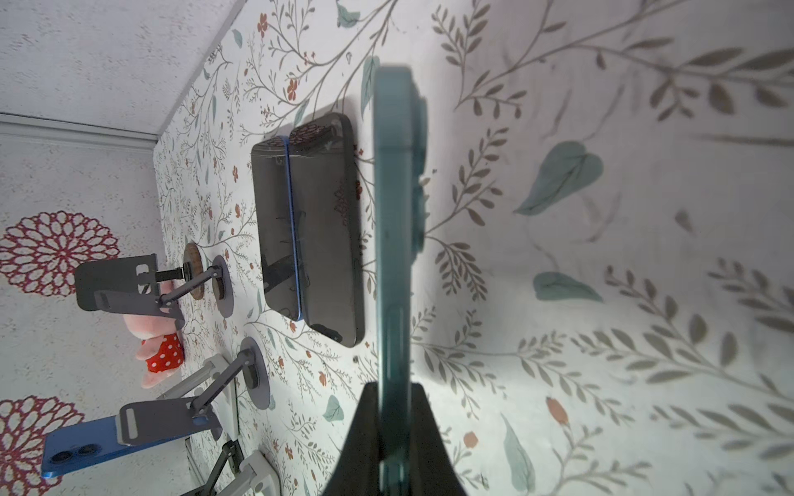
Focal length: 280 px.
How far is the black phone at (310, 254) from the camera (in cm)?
19.9
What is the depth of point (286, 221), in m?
0.233
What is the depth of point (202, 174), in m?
0.403
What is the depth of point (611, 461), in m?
0.103
